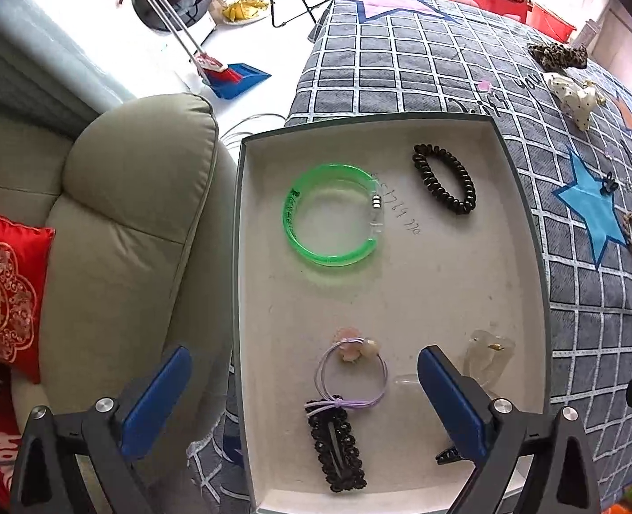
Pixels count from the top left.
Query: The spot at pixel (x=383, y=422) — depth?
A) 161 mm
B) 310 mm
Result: A)
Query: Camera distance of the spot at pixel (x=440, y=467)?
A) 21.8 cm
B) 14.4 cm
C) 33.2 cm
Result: B)
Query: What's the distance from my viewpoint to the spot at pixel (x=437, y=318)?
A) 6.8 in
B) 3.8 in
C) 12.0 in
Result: A)
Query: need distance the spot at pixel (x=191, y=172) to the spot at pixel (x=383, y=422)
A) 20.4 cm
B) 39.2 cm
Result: B)
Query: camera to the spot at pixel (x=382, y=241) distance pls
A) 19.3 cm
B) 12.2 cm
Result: A)
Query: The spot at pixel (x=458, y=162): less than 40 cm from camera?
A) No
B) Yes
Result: B)
